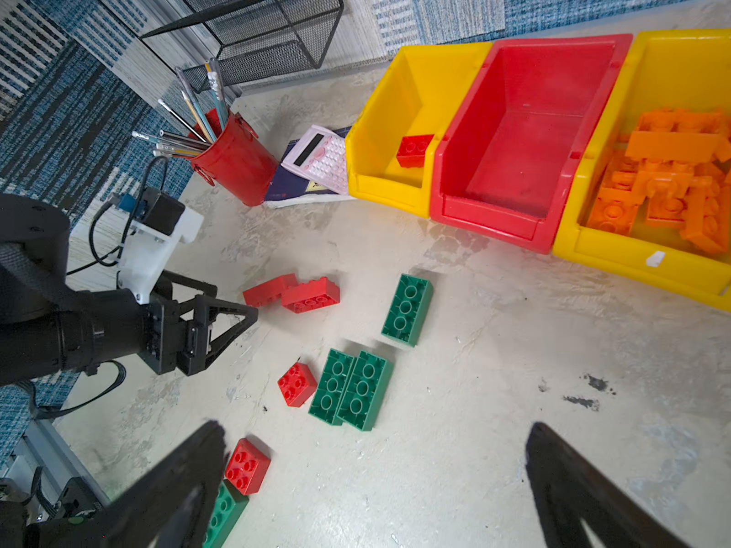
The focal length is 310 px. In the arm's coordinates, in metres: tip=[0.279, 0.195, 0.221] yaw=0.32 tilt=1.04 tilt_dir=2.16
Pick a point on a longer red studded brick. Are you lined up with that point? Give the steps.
Longer red studded brick: at (317, 293)
Spot straight below the gripper: (475, 451)
Gap right in the image ≈ -0.147 m
Gap up in the image ≈ 0.151 m
Image right, in the arm's axes = (cos(yaw), sin(yaw)) = (cos(0.32), sin(0.32)) = (0.949, 0.315)
Image up, in the arm's axes = (-sin(yaw), cos(yaw)) = (-0.315, 0.949)
Move = gap right × image right + gap up × image up = -0.147 × (0.949, 0.315) + 0.151 × (-0.315, 0.949) = (-0.187, 0.097) m
Goal = tip + move = (0.279, 0.195) + (-0.187, 0.097) = (0.092, 0.292) m
Distance to move = √((-0.187)² + 0.097²) = 0.211 m
Lined up (within 0.02 m)? 0.211 ≥ 0.02, so no
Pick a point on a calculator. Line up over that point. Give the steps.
Calculator: at (314, 160)
Spot straight below the gripper: (475, 451)
Gap right in the image ≈ -0.168 m
Gap up in the image ≈ 0.357 m
Image right, in the arm's axes = (cos(yaw), sin(yaw)) = (cos(0.32), sin(0.32)) = (0.949, 0.315)
Image up, in the arm's axes = (-sin(yaw), cos(yaw)) = (-0.315, 0.949)
Move = gap right × image right + gap up × image up = -0.168 × (0.949, 0.315) + 0.357 × (-0.315, 0.949) = (-0.272, 0.286) m
Goal = tip + move = (0.279, 0.195) + (-0.272, 0.286) = (0.007, 0.481) m
Distance to move = √((-0.272)² + 0.286²) = 0.395 m
Lined up before the move (within 0.02 m)? 0.395 ≥ 0.02, so no
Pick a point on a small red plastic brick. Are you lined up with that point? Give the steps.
Small red plastic brick: at (247, 466)
Spot straight below the gripper: (475, 451)
Gap right in the image ≈ -0.232 m
Gap up in the image ≈ -0.011 m
Image right, in the arm's axes = (cos(yaw), sin(yaw)) = (cos(0.32), sin(0.32)) = (0.949, 0.315)
Image up, in the arm's axes = (-sin(yaw), cos(yaw)) = (-0.315, 0.949)
Move = gap right × image right + gap up × image up = -0.232 × (0.949, 0.315) + (-0.011) × (-0.315, 0.949) = (-0.217, -0.084) m
Goal = tip + move = (0.279, 0.195) + (-0.217, -0.084) = (0.062, 0.111) m
Distance to move = √((-0.217)² + (-0.084)²) = 0.233 m
Lined up (within 0.02 m)? 0.233 ≥ 0.02, so no
